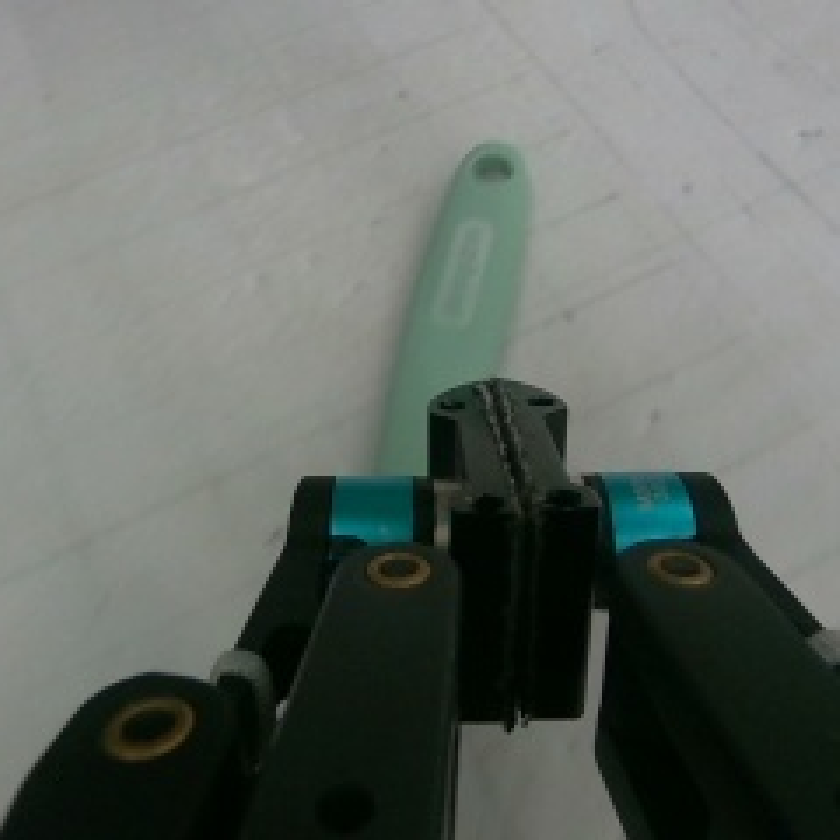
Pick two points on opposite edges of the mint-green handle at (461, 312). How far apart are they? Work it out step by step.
True size ≈ 1.9 cm
Opposite edges: (411, 301), (510, 324)
Size in pixels = sqrt((510 - 411)^2 + (324 - 301)^2) = 102 px
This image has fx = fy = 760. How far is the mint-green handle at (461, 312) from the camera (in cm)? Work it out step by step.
Depth = focal length * true size / size in pixels = 760 * 1.9 / 102 = 14.2 cm
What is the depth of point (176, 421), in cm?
13.6
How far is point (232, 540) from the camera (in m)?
0.126
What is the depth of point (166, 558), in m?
0.125
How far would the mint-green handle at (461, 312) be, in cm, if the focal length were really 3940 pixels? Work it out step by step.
Depth = focal length * true size / size in pixels = 3940 * 1.9 / 102 = 73.4 cm
